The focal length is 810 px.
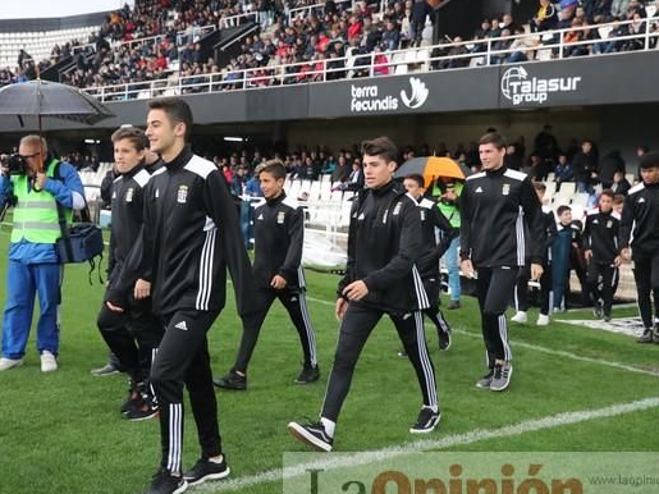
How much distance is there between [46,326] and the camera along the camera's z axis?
6.54 metres

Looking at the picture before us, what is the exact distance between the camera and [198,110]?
25.7 m

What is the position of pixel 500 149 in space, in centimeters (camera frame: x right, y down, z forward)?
(135, -77, 644)

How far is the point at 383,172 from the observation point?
4919 mm

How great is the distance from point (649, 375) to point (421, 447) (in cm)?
312

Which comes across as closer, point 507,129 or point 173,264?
point 173,264

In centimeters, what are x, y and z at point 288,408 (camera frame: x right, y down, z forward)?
(-29, 112, 566)

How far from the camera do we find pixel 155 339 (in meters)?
5.05

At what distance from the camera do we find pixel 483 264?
6.43 meters

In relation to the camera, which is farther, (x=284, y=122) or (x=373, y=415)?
(x=284, y=122)

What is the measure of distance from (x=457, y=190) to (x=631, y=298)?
3.14 meters

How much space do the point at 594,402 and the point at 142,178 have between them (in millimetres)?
3640

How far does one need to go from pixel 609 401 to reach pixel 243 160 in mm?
20350

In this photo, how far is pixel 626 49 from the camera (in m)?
15.6

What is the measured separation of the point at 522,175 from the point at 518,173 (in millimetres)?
37

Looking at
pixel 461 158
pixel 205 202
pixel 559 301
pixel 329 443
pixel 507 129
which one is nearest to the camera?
pixel 205 202

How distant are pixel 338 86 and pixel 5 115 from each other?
14.6 meters

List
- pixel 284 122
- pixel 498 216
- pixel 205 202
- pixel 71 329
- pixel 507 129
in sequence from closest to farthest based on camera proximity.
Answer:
pixel 205 202, pixel 498 216, pixel 71 329, pixel 507 129, pixel 284 122

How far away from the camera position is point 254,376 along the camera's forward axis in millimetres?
6640

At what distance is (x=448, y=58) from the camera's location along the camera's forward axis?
715 inches

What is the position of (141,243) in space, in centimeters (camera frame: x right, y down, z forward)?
(-100, -2, 429)

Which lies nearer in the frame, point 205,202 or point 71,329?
point 205,202

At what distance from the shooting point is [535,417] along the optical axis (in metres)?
5.57
